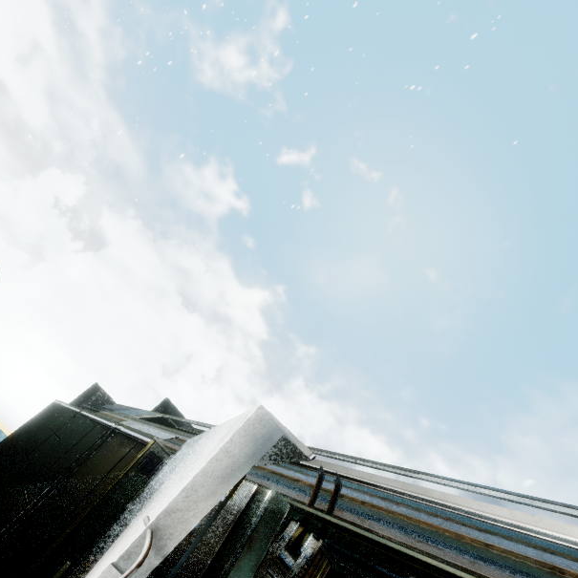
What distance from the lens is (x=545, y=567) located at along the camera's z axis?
1.22 metres

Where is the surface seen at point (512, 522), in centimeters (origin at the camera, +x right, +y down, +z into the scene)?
(166, 176, 220)

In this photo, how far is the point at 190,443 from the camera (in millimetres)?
2001

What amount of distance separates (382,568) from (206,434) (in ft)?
20.3

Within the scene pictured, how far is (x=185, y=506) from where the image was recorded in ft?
3.82

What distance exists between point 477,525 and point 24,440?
779cm

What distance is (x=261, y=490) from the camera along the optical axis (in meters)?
1.84

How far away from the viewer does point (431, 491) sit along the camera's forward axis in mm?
4176

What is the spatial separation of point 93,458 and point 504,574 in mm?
3846

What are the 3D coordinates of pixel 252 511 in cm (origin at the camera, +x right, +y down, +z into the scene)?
(-21, 132, 174)

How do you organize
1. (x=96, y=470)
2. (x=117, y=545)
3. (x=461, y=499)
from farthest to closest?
1. (x=461, y=499)
2. (x=96, y=470)
3. (x=117, y=545)

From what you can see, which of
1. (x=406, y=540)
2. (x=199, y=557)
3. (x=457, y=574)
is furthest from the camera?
(x=199, y=557)

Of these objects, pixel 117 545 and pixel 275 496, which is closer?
pixel 117 545

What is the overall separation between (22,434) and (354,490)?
26.0ft

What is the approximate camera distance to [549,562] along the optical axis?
126 centimetres

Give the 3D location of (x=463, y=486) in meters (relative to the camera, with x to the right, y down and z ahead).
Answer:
(1.29, 1.49, 2.20)

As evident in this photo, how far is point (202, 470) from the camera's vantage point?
1.18 meters

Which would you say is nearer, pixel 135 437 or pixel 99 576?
pixel 99 576

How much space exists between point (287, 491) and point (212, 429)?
2.62 feet

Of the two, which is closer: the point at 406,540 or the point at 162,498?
the point at 162,498

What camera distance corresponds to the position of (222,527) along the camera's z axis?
1781mm

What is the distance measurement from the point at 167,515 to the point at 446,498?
431cm

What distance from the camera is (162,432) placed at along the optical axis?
4.23 m
